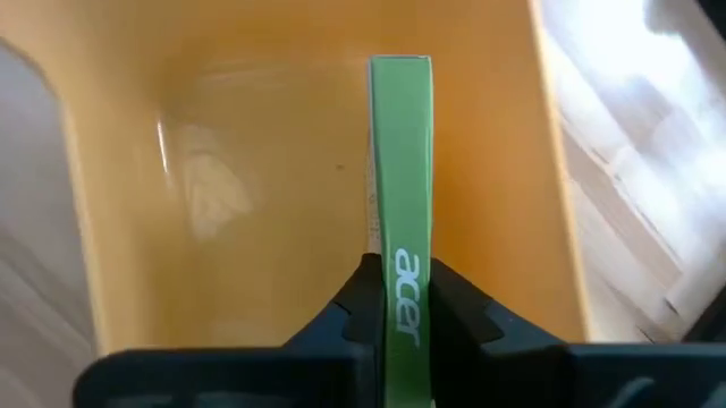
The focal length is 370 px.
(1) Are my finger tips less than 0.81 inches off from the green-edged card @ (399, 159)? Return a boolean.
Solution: False
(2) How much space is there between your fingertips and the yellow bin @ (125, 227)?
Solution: ~3.8 inches.
